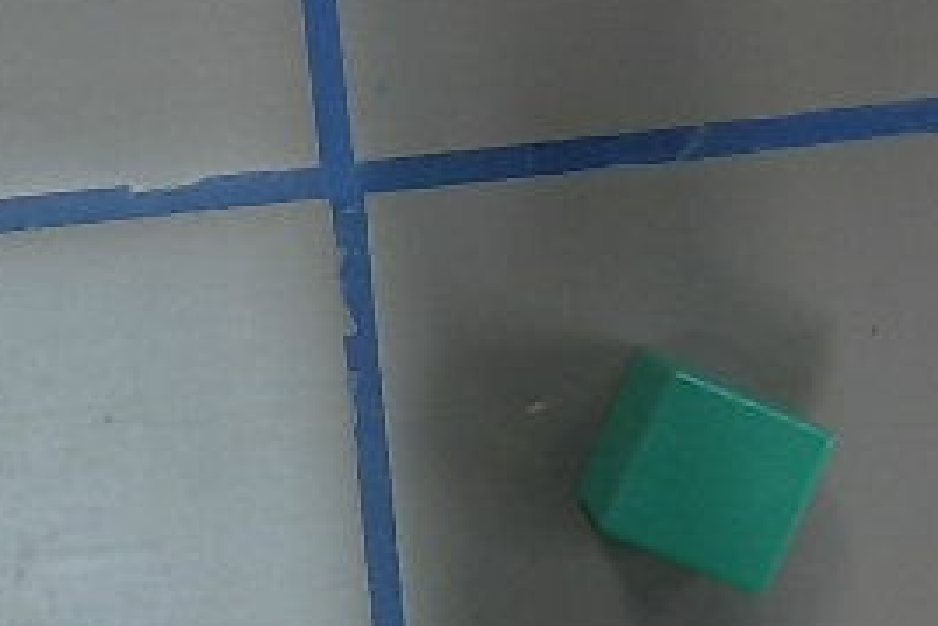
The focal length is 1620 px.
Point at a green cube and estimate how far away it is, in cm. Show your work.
Location: (698, 480)
Edge pixels: (604, 434), (801, 518)
Apparent size = √((801 − 604)² + (518 − 434)²) = 214 px
Physical size ≈ 5.8 cm
Depth = focal length × physical size / apparent size = 1620 × 5.8 / 214 = 43.9 cm
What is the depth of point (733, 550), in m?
0.44
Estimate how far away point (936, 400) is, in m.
0.49
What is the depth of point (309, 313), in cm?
48.6
